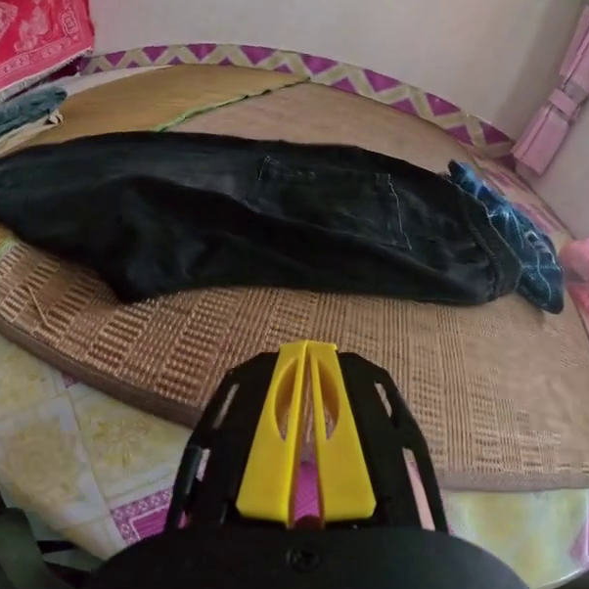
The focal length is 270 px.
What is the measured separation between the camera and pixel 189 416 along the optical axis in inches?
13.27

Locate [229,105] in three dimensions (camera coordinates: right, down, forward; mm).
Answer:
(-367, -1082, 1377)

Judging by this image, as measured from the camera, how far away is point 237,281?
1.585 ft

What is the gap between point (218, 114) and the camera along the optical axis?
4.037 feet

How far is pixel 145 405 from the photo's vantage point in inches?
13.34

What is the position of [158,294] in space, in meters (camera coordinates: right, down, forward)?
(-0.230, -0.005, 0.443)

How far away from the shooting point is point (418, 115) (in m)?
2.512

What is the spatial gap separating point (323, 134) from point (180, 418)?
1422mm

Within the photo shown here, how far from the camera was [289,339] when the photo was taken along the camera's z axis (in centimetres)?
43.1

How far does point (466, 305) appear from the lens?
573 mm

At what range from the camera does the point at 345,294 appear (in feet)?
1.691

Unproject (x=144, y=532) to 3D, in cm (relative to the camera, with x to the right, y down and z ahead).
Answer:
(-19.6, 28.7, 23.2)

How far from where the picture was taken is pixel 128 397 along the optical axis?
339mm

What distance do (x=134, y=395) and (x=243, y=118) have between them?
4.475 ft
